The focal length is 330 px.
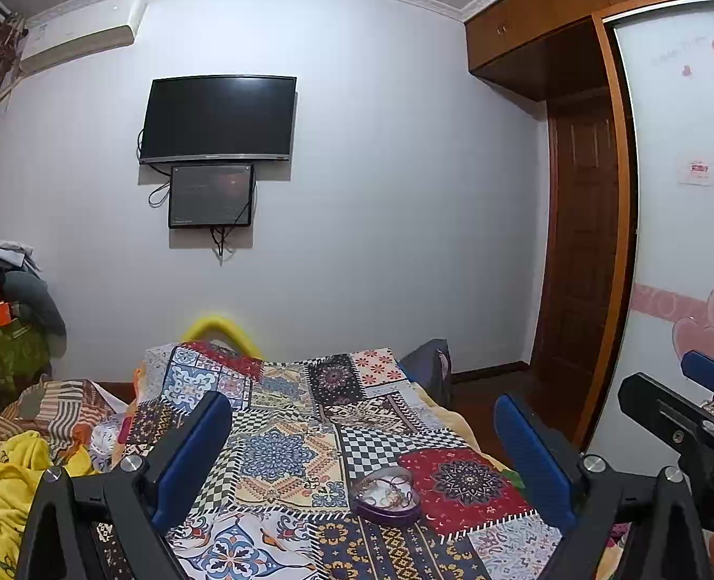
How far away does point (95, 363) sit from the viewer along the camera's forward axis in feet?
4.233

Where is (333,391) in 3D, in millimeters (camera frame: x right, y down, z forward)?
(-65, 278, 864)

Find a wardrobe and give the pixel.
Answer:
[707,226]

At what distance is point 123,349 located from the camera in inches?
52.89

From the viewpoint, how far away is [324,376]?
0.934 metres

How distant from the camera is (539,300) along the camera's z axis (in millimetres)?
2067

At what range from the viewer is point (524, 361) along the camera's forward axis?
219.6 centimetres

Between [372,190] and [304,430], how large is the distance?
1.331 m

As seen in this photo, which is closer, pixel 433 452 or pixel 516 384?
pixel 433 452

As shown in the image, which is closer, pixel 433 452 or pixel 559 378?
pixel 433 452

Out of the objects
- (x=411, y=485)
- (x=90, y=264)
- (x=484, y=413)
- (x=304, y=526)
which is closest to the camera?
(x=304, y=526)

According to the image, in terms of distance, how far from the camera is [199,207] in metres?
1.307

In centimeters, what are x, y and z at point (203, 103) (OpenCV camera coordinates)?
(-71.5, -87.1, 121.5)

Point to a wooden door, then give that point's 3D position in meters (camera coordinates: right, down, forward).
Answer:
(581, 279), at (1.399, -0.079, 1.688)

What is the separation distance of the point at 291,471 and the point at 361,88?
5.646 feet

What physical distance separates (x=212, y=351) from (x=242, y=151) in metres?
0.940

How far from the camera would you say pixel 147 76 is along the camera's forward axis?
1132 mm

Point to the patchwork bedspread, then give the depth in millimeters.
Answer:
(309, 571), 250 millimeters

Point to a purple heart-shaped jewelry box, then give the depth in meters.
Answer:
(386,498), 0.386 meters

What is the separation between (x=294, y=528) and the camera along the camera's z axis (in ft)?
1.096

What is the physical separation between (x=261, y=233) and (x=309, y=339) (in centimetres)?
58.4
